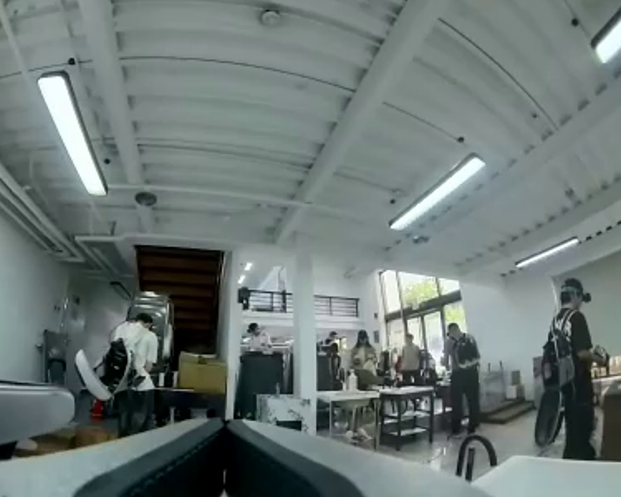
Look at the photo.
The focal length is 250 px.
Query: Depth of pixel (x=383, y=179) from the viewer?
Result: The depth is 8.9 ft.
Query: depth from camera for pixel (x=91, y=153)
Result: Its depth is about 4.5 ft.
Query: Depth reading at pixel (x=12, y=317)?
Result: The camera is 4.9 ft from pixel (x=12, y=317).
Query: When you look at this picture and think about how far things are from the camera, which would you say is nearer, pixel (x=4, y=229) or pixel (x=393, y=241)?
Result: Pixel (x=4, y=229) sits closer.
Query: Depth estimate for pixel (x=197, y=113), please.
Result: 5.6 ft.
